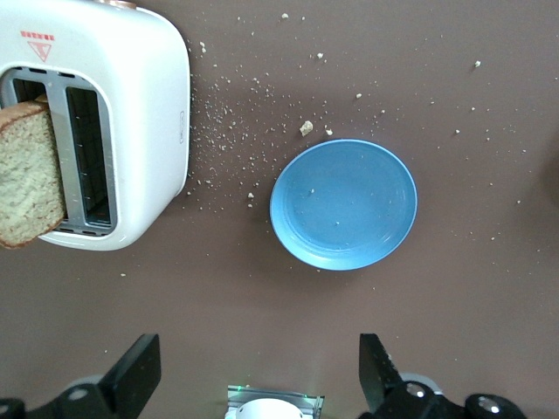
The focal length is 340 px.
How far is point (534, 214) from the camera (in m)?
0.478
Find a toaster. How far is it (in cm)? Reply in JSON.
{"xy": [107, 60], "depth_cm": 25.7}
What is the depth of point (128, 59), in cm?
26.7
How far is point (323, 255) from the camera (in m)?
0.507
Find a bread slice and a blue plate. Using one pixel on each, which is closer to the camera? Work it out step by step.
Bread slice: at (31, 195), depth: about 28.3 cm
Blue plate: at (344, 204), depth: about 47.7 cm
Comparison: 28.3 < 47.7
Closer: bread slice
